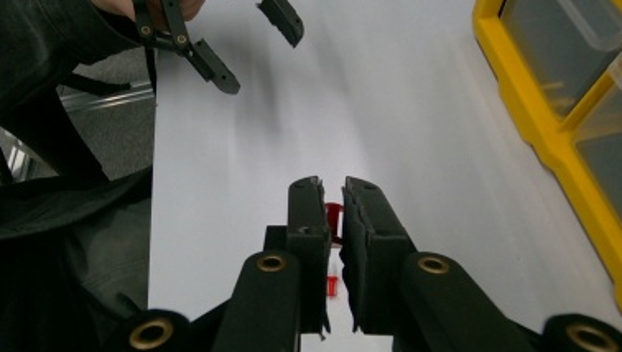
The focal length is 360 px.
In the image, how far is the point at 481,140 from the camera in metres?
0.285

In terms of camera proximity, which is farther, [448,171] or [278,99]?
[278,99]

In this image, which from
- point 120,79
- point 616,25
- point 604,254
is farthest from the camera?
point 120,79

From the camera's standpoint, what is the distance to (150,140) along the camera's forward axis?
3.647ft

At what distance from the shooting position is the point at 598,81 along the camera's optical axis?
0.207 m

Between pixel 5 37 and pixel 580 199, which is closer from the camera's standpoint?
pixel 580 199

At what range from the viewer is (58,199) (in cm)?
40.0

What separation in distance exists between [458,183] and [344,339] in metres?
0.139

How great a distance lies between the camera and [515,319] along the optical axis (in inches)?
8.74

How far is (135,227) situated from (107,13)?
213 millimetres

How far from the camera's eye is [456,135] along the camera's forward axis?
29.0 centimetres

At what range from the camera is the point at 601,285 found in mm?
226

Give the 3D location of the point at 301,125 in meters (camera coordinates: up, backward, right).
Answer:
(0.044, -0.314, -0.008)

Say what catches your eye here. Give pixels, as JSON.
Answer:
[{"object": "small red pushpin", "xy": [334, 216]}]

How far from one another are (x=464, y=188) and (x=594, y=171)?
2.98 inches

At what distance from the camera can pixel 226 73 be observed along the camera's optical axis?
0.782 feet

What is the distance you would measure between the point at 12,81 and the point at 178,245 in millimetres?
217

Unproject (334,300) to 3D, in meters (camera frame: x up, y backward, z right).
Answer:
(-0.083, -0.240, 0.016)
